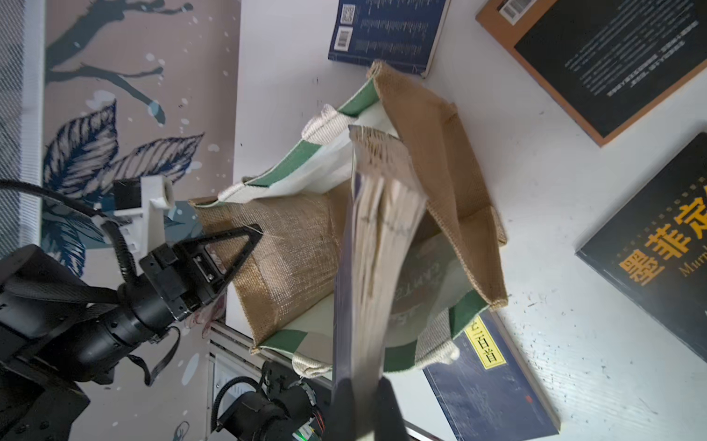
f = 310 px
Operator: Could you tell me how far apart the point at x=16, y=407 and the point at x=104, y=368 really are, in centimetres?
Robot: From the point at x=16, y=407 to the point at x=104, y=368 it is 6.0 cm.
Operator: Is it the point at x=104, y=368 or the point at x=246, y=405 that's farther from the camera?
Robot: Of the point at x=104, y=368 and the point at x=246, y=405, the camera is farther from the point at x=246, y=405.
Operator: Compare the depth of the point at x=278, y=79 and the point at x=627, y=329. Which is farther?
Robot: From the camera's viewpoint, the farther of the point at x=278, y=79 and the point at x=627, y=329 is the point at x=278, y=79.
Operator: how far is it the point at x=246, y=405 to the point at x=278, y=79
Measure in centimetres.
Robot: The straight-line distance between the point at x=246, y=405 and the point at x=278, y=79 is 53.3 cm.
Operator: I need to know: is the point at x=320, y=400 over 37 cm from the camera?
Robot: yep
